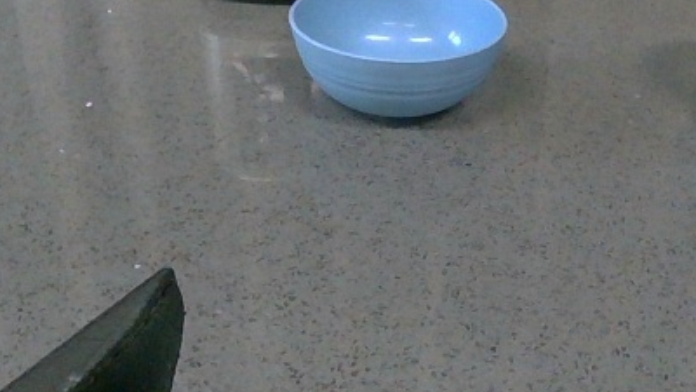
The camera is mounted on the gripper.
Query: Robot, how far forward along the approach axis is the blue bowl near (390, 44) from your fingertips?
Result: 38.3 centimeters
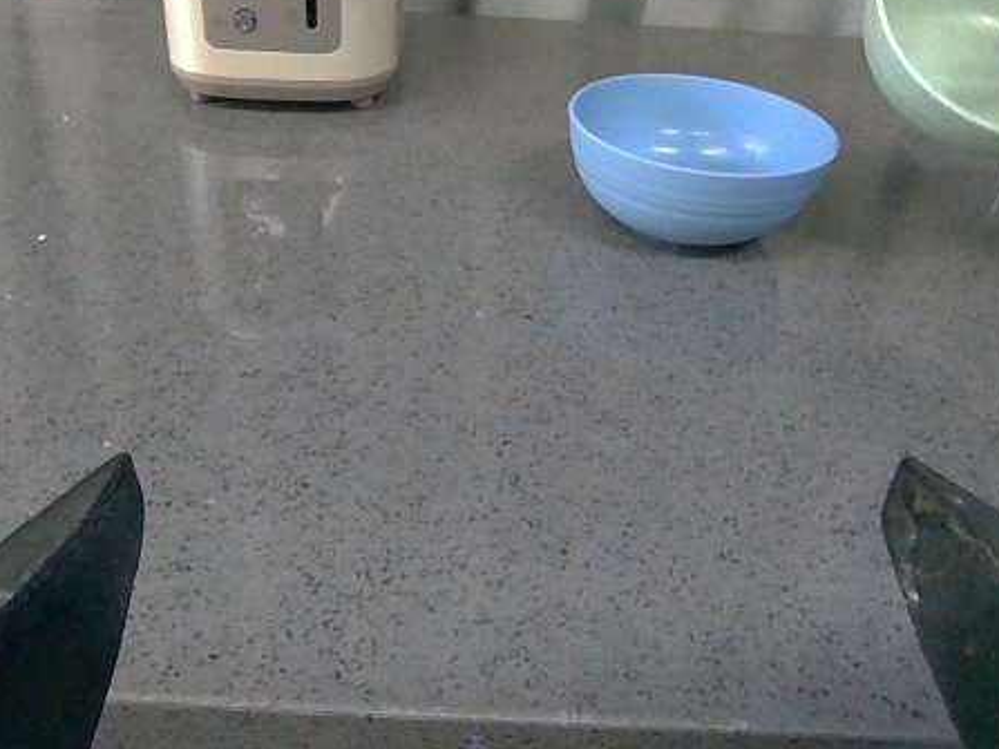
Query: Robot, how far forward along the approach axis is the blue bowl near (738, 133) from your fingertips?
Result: 39.7 centimeters
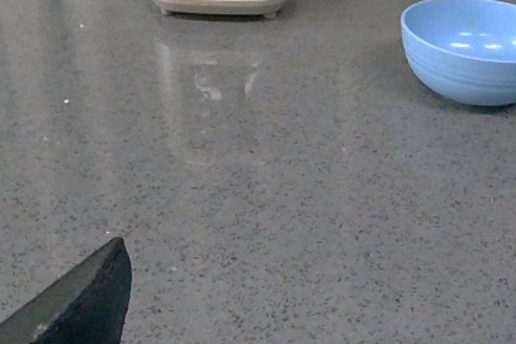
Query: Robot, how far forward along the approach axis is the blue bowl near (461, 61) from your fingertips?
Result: 29.5 centimeters
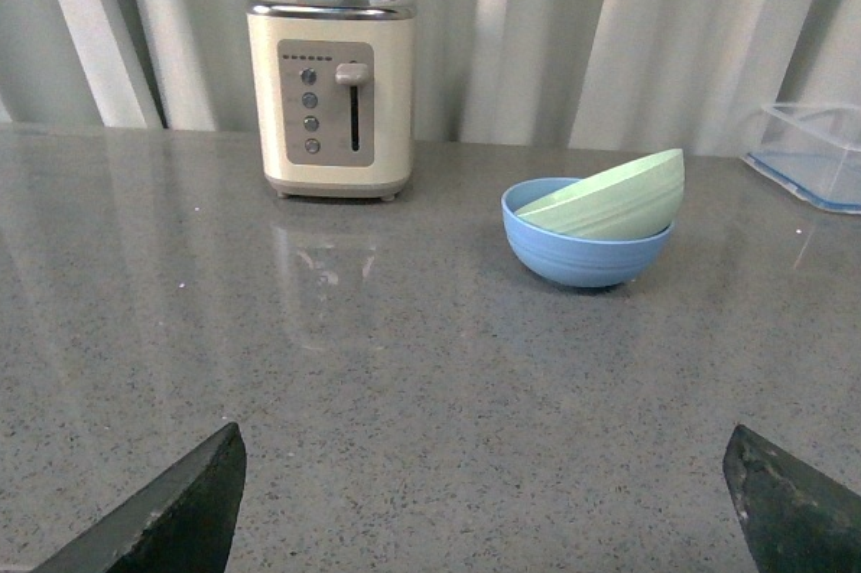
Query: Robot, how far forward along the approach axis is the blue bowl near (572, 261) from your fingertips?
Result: 30.6 centimeters
